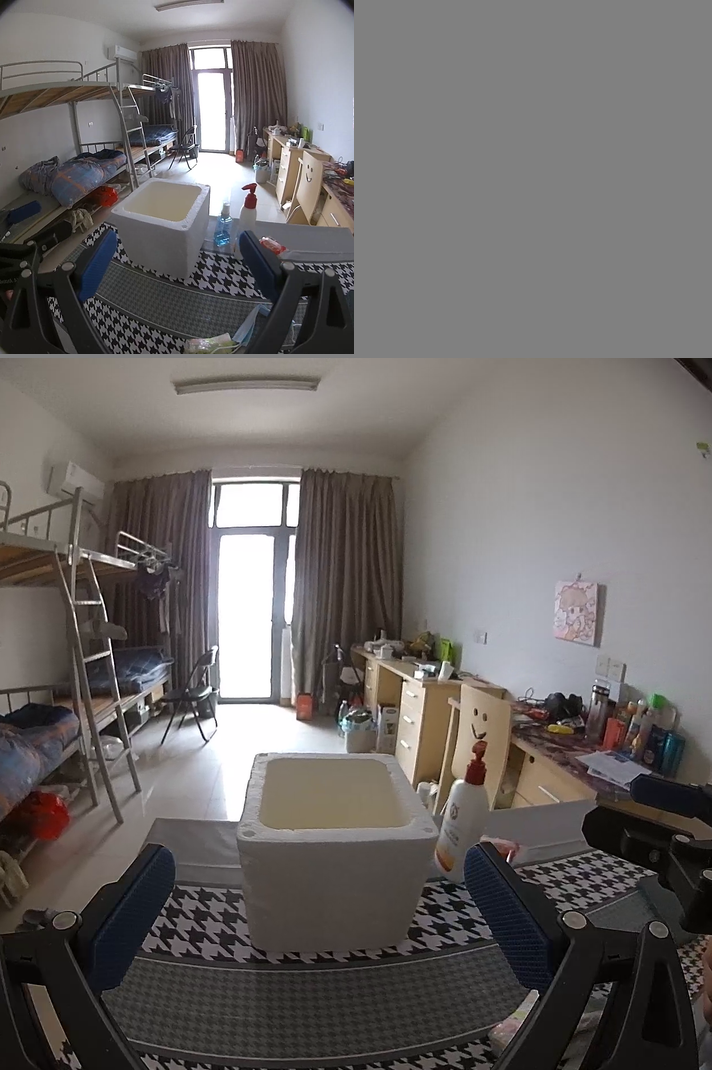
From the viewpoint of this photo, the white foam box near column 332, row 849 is twenty-seven centimetres away.
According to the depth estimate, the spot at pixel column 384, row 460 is three hundred thirty-two centimetres from the camera.
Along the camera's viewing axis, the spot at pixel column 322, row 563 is three hundred fifty-five centimetres out.
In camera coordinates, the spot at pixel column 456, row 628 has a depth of two hundred sixty-eight centimetres.
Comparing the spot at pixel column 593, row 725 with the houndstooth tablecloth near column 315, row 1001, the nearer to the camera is the houndstooth tablecloth near column 315, row 1001.
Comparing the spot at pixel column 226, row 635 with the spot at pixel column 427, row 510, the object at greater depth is the spot at pixel column 226, row 635.
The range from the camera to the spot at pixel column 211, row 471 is two hundred ninety-six centimetres.
